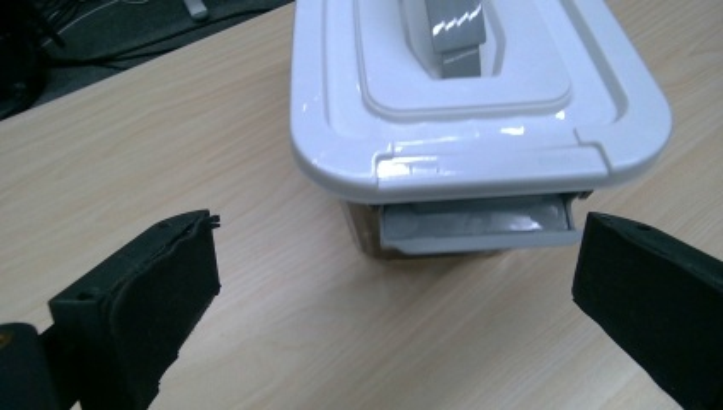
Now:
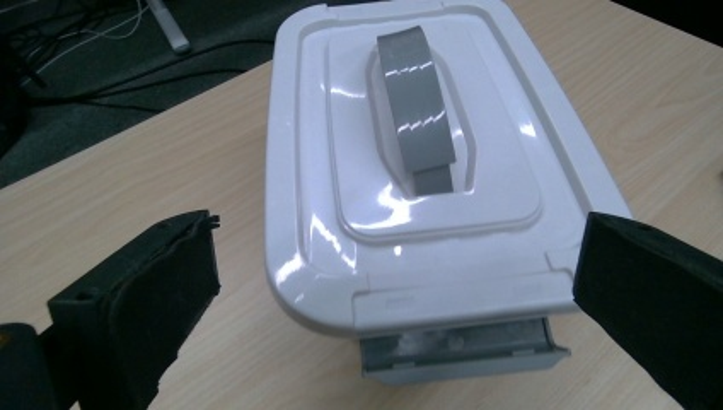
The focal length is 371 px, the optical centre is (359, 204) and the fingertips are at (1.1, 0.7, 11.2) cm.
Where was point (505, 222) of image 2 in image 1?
[533, 103]
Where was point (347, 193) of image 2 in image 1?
[372, 73]
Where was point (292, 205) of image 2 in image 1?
[318, 83]
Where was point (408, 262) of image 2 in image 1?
[432, 136]
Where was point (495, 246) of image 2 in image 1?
[521, 127]
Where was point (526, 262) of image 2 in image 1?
[553, 138]
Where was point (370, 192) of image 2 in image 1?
[396, 73]
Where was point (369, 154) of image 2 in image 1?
[396, 43]
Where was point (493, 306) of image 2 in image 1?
[518, 173]
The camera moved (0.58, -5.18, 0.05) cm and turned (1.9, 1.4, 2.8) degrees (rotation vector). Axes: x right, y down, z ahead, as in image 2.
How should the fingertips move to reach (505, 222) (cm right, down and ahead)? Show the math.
In image 1: (533, 103)
Lens distortion: small
Without the rotation = (533, 103) rotated by (-1.9, -1.4, -2.8) degrees = (516, 109)
Parallax in y = 109 - 222 = -113 px
Pixels from centre = 109 - 204 = -95 px
Depth = (focal length · move down - pixels from centre · move ahead) / parallax = (371 · (-5.18) - (-95) · 0.05) / (-113) = (-1921.78 - (-4.75)) / (-113) = -1917.03 / (-113) = 17.0 cm
Right of the camera = (x - centre x) · depth / focal length = (505 - 359) · 17.0 / 371 = 6.7 cm
Down from the camera = (y - centre y) · depth / focal length = (222 - 204) · 17.0 / 371 = 0.8 cm
Offset = (right, down, depth) - fingertips = (6.7, 0.8, 17.0) - (1.1, 0.7, 11.2) = (5.6, 0.1, 5.8) cm
Between the fingers? no
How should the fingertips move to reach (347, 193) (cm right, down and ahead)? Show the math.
In image 1: (372, 73)
Lens distortion: small
Without the rotation = (372, 73) rotated by (-1.9, -1.4, -2.8) degrees = (357, 86)
Parallax in y = 86 - 193 = -107 px
Pixels from centre = 86 - 204 = -118 px
Depth = (focal length · move down - pixels from centre · move ahead) / parallax = (371 · (-5.18) - (-118) · 0.05) / (-107) = (-1921.78 - (-5.9)) / (-107) = -1915.88 / (-107) = 17.9 cm
Right of the camera = (x - centre x) · depth / focal length = (347 - 359) · 17.9 / 371 = -0.6 cm
Down from the camera = (y - centre y) · depth / focal length = (193 - 204) · 17.9 / 371 = -0.5 cm
Offset = (right, down, depth) - fingertips = (-0.6, -0.5, 17.9) - (1.1, 0.7, 11.2) = (-1.7, -1.2, 6.7) cm
Between the fingers? no
